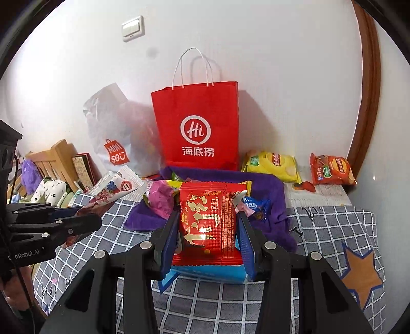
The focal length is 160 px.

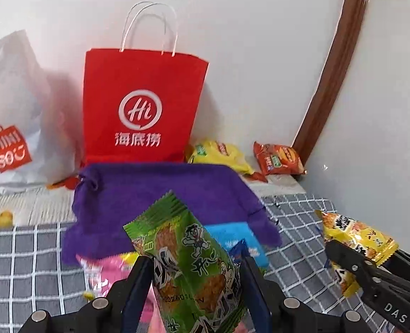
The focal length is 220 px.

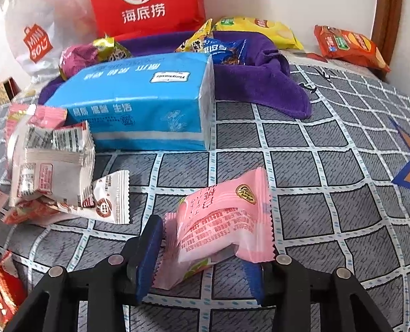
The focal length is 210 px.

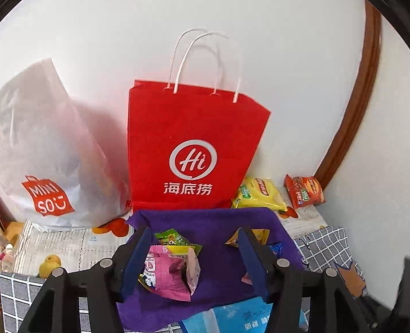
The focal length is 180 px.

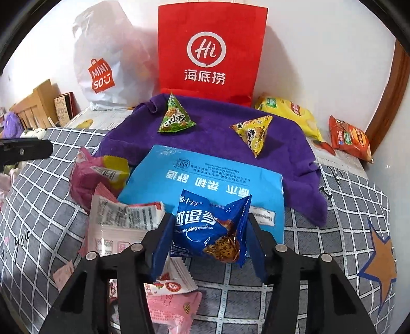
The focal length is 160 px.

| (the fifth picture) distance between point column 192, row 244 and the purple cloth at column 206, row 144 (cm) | 19.6 |
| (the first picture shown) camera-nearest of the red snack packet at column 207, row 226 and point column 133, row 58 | red snack packet at column 207, row 226 |
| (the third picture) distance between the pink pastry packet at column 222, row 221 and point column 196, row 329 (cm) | 5.9 |
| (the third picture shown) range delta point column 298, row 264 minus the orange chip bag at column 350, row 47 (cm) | -24.1 |
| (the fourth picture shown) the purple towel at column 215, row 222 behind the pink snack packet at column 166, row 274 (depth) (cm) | 17.7 |
